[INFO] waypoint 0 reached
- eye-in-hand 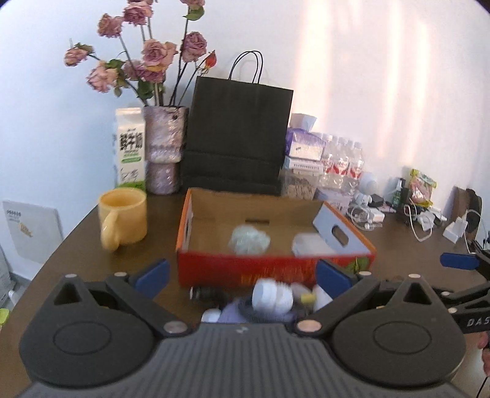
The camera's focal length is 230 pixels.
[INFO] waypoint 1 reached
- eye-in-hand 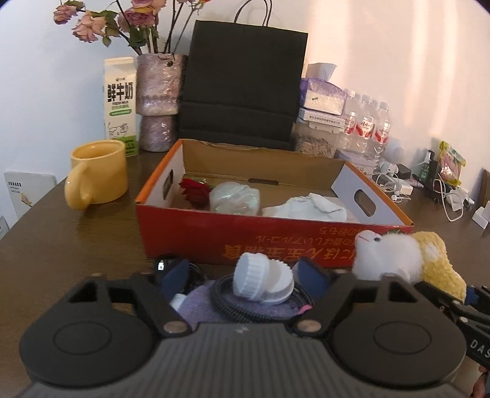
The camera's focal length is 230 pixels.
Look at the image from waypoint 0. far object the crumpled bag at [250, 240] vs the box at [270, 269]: The crumpled bag.
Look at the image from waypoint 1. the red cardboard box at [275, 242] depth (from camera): 9 in.
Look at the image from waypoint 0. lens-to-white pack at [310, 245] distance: 16 in.
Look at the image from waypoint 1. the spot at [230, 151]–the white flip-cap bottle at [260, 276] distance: 11 in.
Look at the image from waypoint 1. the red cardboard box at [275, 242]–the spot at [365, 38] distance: 26 in.
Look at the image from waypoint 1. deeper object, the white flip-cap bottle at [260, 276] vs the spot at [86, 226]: The spot at [86, 226].
